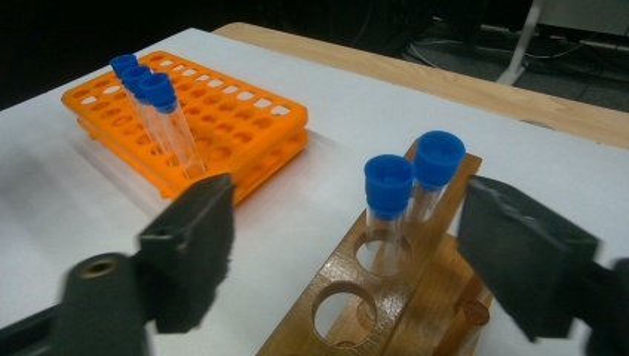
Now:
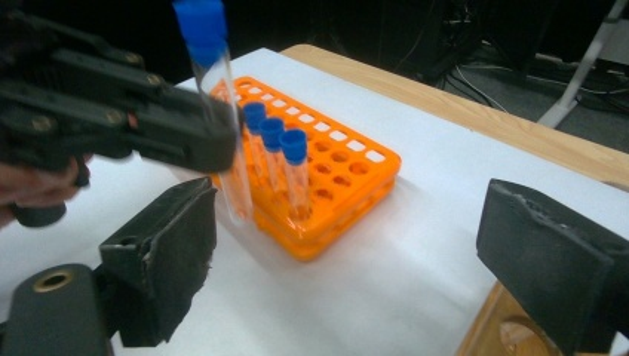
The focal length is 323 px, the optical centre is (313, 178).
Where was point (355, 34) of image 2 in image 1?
[305, 19]
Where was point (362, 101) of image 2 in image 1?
[287, 68]
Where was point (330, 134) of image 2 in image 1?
[237, 95]
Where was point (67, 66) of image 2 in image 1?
out of view
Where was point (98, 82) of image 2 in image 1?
out of view
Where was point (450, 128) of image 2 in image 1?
[372, 84]
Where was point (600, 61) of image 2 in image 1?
[541, 27]
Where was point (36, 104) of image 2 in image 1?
out of view
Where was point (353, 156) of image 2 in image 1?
[258, 112]
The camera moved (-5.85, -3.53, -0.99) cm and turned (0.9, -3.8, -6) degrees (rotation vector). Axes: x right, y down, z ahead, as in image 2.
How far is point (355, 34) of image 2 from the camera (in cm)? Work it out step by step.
Same point in image 1: (305, 19)
Lens distortion: small
With the camera's turn undone = (305, 19) rotated by (-0.9, 3.8, 6) degrees = (343, 26)
Shift in x = 343 - 355 = -12 px
Pixels from centre = 343 - 313 = 30 px
Depth = (focal length * move right - pixels from centre * move ahead) / shift = (323 * (-5.85) - 30 * (-0.99)) / (-12) = (-1889.55 - (-29.7)) / (-12) = -1859.85 / (-12) = 155.0 cm
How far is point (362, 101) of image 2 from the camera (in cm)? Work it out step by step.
Same point in image 1: (287, 68)
Lens distortion: small
With the camera's turn undone = (287, 68) rotated by (-0.9, 3.8, 6) degrees = (320, 73)
Shift in x = 320 - 362 = -42 px
Pixels from centre = 320 - 313 = 7 px
Depth = (focal length * move right - pixels from centre * move ahead) / shift = (323 * (-5.85) - 7 * (-0.99)) / (-42) = (-1889.55 - (-6.93)) / (-42) = -1882.62 / (-42) = 44.8 cm
